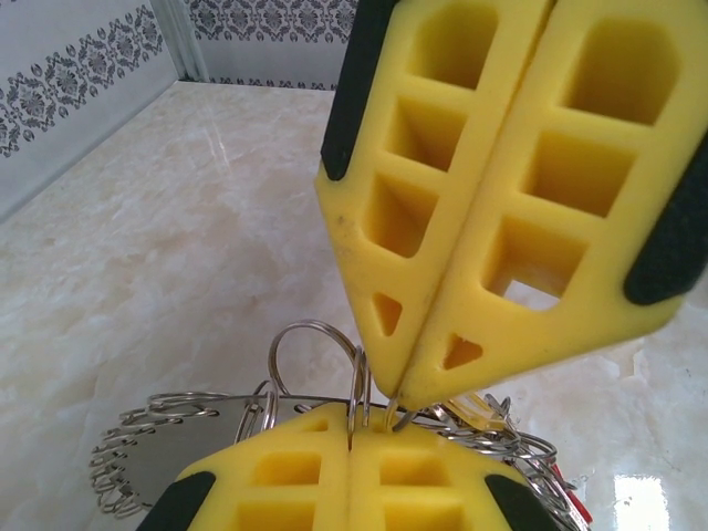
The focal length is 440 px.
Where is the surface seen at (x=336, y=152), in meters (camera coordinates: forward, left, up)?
(0.067, 0.001, 0.018)

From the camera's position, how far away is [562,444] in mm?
272

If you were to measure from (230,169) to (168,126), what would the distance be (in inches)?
6.46

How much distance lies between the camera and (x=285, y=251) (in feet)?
1.362

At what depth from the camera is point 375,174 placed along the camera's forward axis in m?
0.064

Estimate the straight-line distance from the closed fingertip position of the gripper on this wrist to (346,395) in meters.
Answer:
0.223

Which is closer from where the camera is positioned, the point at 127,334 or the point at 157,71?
the point at 127,334

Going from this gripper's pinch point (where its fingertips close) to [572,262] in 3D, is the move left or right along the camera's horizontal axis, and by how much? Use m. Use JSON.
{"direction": "right", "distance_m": 0.028}

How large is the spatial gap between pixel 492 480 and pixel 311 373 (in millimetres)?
271

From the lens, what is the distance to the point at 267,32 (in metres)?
0.686

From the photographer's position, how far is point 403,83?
61 mm

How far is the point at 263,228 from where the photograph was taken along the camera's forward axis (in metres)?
0.441

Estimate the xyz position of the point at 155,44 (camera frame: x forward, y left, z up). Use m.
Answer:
(0.702, 0.311, 0.365)

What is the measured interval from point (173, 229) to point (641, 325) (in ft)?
1.514

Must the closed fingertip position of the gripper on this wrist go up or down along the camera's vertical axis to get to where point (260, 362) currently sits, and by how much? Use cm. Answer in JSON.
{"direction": "down", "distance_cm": 3.7}

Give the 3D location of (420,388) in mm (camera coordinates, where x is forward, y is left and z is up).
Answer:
(64, -11, -18)

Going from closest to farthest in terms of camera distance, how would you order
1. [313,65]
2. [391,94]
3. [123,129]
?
[391,94] → [123,129] → [313,65]

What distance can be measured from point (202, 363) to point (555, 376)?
0.857ft

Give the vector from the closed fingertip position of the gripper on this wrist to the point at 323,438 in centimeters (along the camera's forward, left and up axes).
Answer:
(-1.9, 0.5, 0.5)

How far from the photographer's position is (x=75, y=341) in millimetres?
367

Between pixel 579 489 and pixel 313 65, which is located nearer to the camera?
pixel 579 489

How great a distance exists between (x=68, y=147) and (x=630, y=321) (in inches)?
27.75

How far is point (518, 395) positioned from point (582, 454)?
0.163 ft

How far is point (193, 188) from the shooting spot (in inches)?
19.69

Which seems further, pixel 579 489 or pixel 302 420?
pixel 579 489

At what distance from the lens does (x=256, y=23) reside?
68.2cm

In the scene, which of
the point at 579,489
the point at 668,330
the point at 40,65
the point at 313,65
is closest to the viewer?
the point at 579,489
